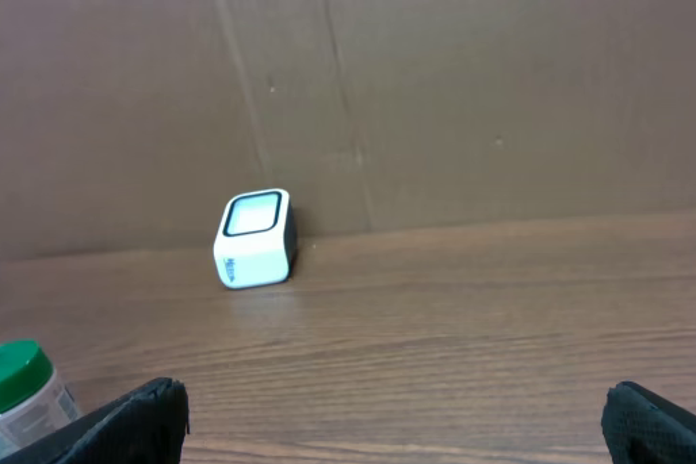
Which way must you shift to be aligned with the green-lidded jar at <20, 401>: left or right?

left

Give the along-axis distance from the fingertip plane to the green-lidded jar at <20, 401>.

166 mm

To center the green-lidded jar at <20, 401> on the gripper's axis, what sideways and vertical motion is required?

left 275 mm and down 166 mm

